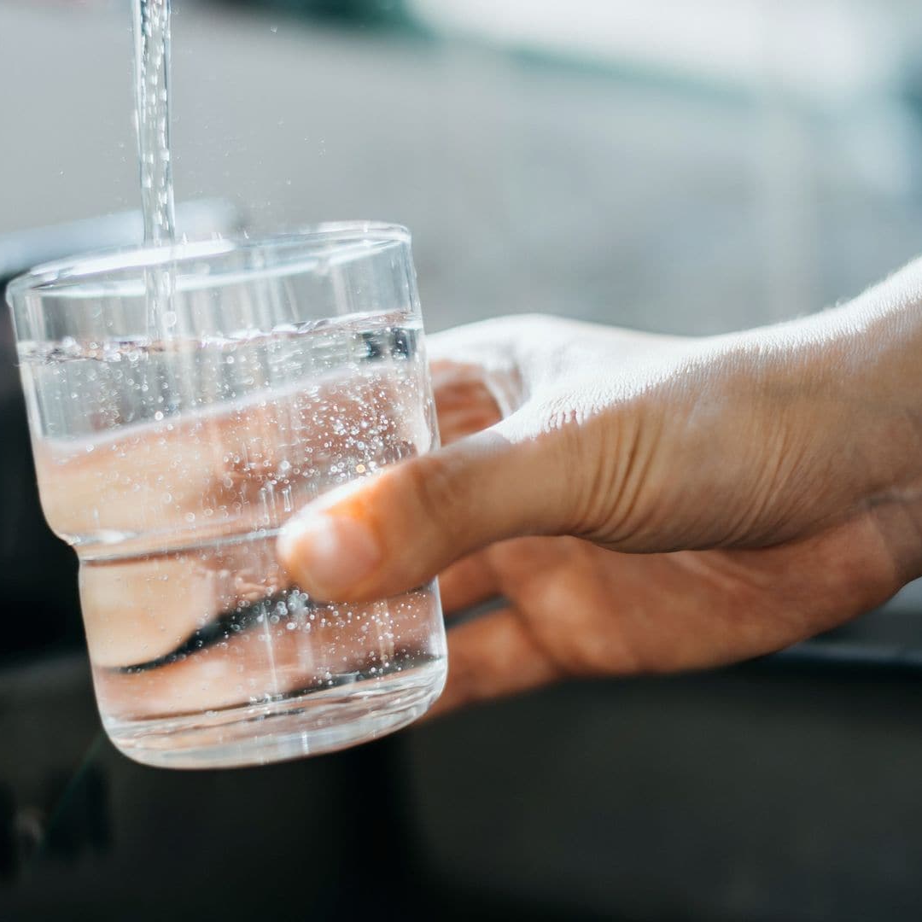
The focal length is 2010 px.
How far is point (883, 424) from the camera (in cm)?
44.7
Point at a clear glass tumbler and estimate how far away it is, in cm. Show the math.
Pixel: (230, 480)
Edge pixels: (206, 243), (255, 760)
Size in pixels = sqrt((255 - 206)^2 + (760 - 243)^2) = 519 px
True size ≈ 9.7 cm
Distance = focal length * true size / size in pixels = 2010 * 9.7 / 519 = 37.6 cm
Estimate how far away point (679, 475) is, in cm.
41.0
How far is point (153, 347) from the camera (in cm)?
36.9
